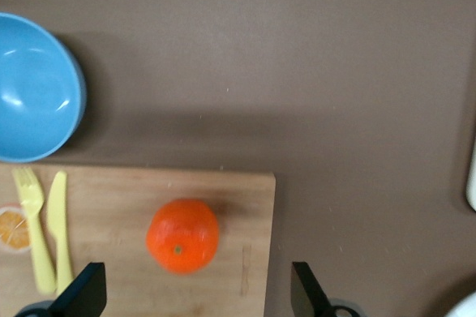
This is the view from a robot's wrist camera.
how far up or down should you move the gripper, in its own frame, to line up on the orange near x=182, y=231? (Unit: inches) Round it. 1 in down
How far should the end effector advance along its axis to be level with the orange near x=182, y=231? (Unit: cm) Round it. 13 cm
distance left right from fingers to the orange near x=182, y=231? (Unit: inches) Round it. 1 in left
